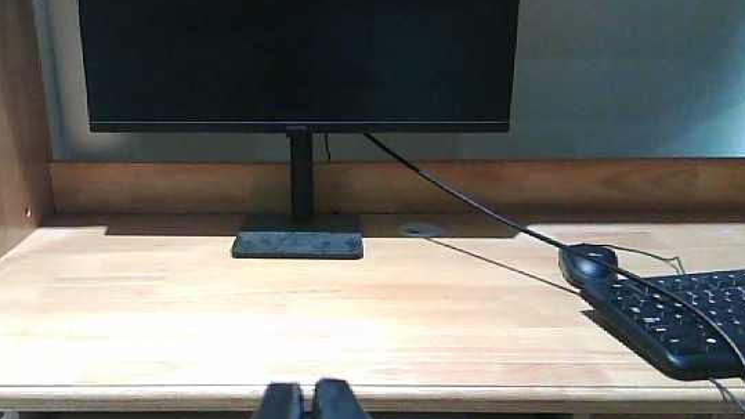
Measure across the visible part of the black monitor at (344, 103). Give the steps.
True size ≈ 52.2 cm
Edges: (87, 103), (510, 103)
Size in pixels = 510 - 87 = 423 px
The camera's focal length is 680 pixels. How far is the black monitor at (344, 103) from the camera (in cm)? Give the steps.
Distance from the camera = focal length · true size / size in pixels = 680 · 52.2 / 423 = 83.9 cm
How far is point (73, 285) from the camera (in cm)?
79.1
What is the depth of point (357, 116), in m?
0.855
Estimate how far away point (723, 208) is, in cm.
103.9
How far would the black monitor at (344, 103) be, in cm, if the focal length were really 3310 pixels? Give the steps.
Distance from the camera = focal length · true size / size in pixels = 3310 · 52.2 / 423 = 408.5 cm
